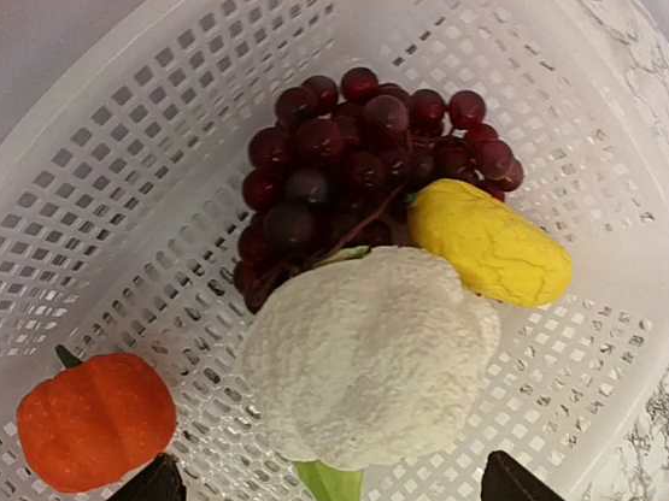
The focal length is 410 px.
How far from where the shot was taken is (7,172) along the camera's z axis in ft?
0.34

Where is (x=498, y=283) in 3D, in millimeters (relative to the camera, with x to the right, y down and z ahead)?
(81, 16, 189)

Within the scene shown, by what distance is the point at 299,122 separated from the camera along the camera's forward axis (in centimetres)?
17.4

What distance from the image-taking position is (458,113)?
0.630 feet

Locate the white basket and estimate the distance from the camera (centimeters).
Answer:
(116, 151), 14.3 centimeters

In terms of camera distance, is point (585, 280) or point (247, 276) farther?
point (585, 280)

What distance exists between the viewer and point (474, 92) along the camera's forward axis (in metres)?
0.19

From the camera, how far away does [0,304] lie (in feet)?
0.45

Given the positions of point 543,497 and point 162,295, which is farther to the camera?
point 162,295

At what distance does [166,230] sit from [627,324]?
25.4 cm

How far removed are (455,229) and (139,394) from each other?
15.3 cm

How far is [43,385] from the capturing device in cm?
13.6

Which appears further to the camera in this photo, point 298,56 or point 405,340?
point 298,56

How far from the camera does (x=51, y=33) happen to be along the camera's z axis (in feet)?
0.51

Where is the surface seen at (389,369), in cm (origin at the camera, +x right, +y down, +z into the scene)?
(1.9, 4.0, 13.4)

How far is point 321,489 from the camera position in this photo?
0.577ft

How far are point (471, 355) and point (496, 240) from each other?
5.6 cm

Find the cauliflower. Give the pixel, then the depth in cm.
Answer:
(369, 357), 13.4 cm

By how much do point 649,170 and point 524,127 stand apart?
6.8 cm
